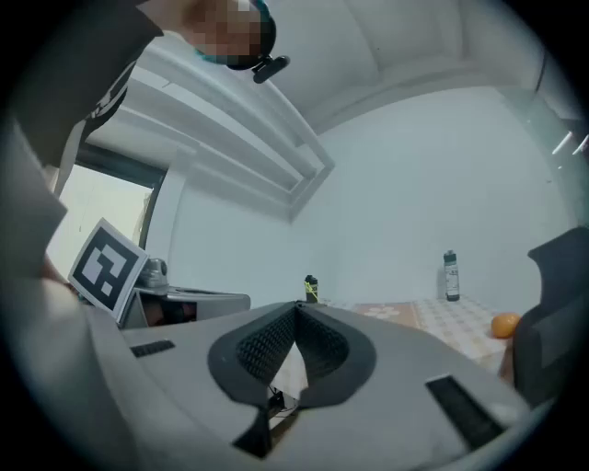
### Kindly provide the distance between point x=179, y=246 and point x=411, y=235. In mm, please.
1344 millimetres

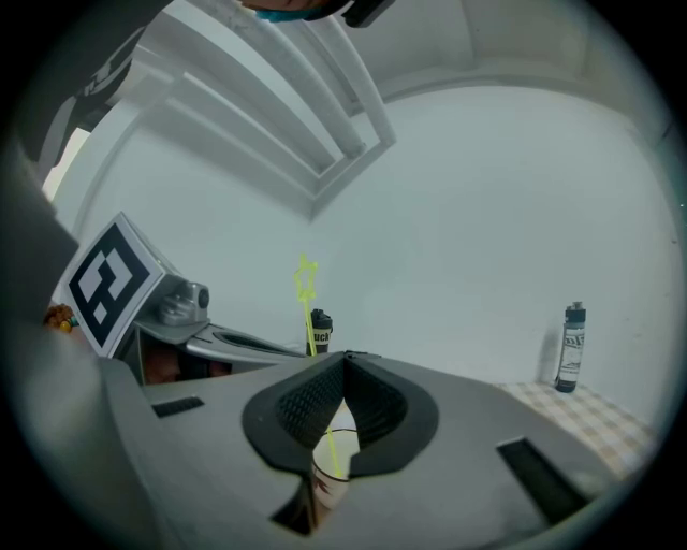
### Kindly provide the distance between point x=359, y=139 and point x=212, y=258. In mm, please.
965 millimetres

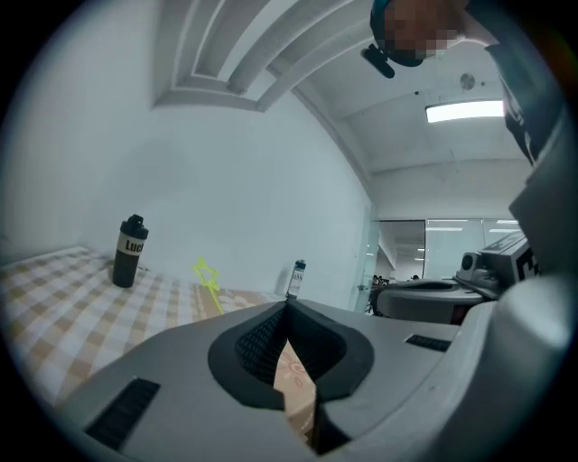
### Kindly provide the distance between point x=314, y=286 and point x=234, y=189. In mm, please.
996 millimetres

